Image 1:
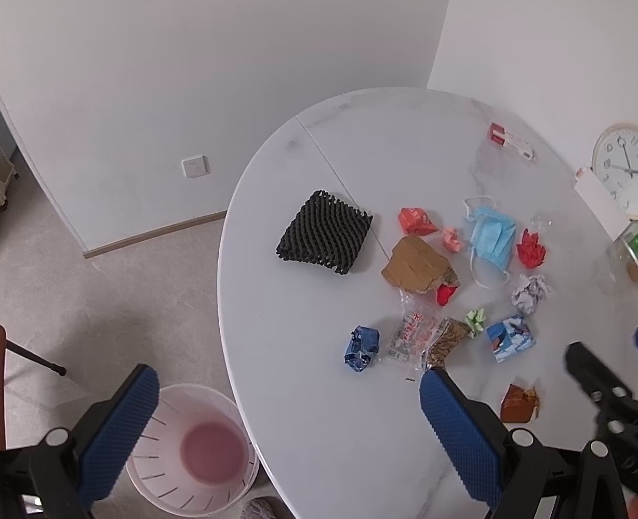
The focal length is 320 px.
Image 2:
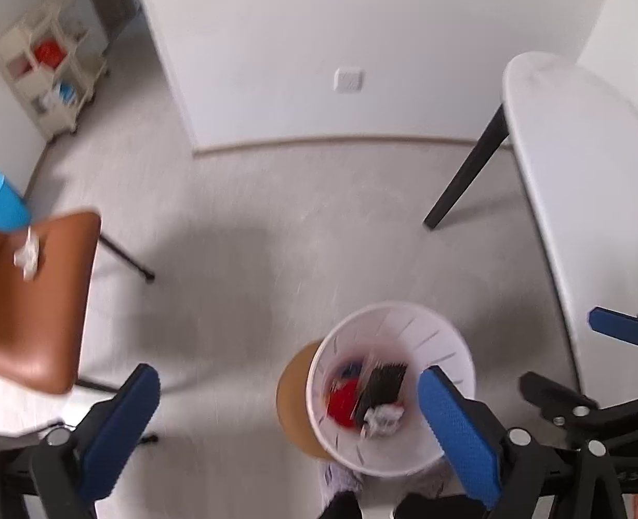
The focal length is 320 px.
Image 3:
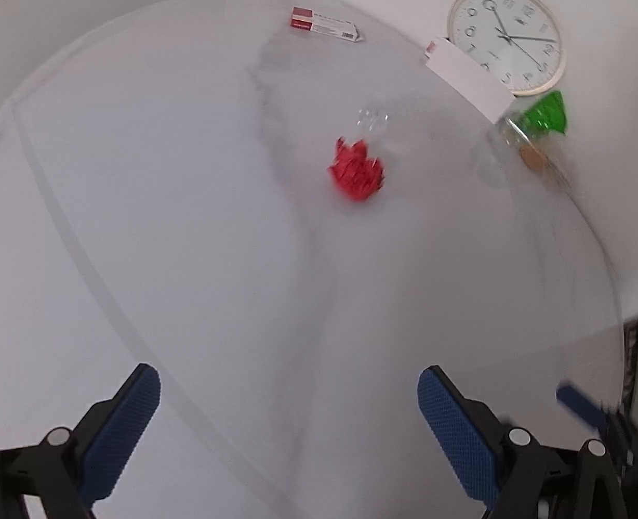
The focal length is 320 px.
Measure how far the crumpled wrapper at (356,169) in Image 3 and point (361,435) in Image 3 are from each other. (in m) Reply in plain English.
Straight-line distance, the crumpled wrapper at (356,169) in Image 3 to point (361,435) in Image 3: 0.245 m.

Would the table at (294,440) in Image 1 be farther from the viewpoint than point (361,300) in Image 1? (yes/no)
no

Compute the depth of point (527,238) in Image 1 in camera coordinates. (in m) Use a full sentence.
Relative to the camera, point (527,238) in Image 1 sits at a depth of 0.460 m.

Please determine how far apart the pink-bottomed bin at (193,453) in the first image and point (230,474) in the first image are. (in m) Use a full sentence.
A string stretched from the pink-bottomed bin at (193,453) in the first image to point (230,474) in the first image would measure 0.108 m.

